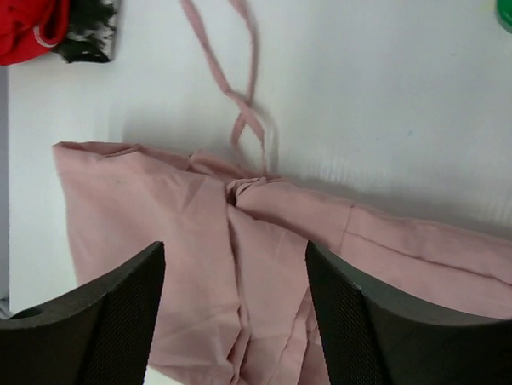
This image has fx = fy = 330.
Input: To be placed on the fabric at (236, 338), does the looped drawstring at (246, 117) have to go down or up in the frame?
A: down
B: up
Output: A
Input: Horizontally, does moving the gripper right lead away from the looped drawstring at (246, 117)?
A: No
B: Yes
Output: A
